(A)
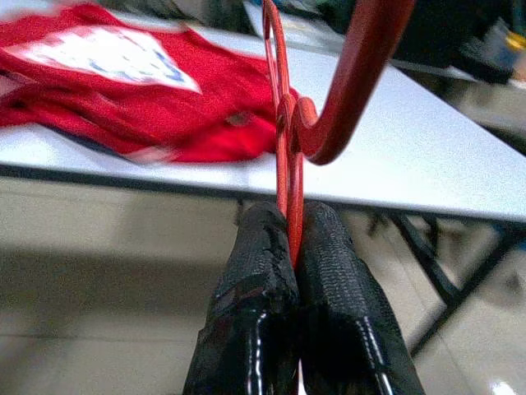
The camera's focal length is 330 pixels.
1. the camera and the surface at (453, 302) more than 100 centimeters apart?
no
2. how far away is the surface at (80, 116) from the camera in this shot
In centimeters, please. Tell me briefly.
Depth: 33.7 centimeters.
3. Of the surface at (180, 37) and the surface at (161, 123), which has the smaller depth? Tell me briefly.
The surface at (161, 123) is closest.
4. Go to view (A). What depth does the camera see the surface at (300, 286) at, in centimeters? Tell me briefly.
Its depth is about 6.6 centimeters.
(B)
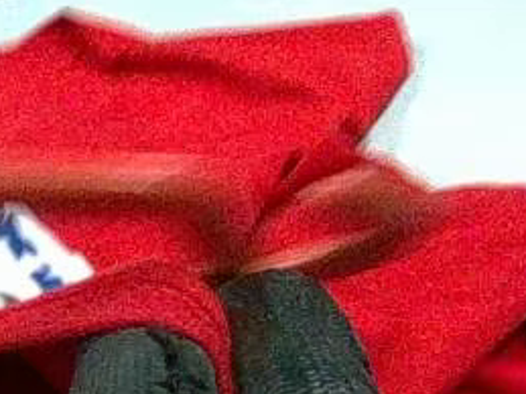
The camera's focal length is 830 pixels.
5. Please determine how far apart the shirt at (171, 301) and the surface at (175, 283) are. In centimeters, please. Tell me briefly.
Close to 0.3 centimeters.
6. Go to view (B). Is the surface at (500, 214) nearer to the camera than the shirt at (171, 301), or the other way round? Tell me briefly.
The shirt at (171, 301) is in front.
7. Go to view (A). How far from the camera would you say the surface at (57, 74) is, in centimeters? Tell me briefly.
Around 34.3 centimeters.
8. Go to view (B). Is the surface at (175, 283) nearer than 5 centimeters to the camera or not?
no
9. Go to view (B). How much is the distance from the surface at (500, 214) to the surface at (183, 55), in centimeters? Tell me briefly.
It comes to 21.8 centimeters.
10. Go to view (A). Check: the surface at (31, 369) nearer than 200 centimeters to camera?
yes
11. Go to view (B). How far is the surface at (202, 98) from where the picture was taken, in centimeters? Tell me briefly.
That's 41.4 centimeters.
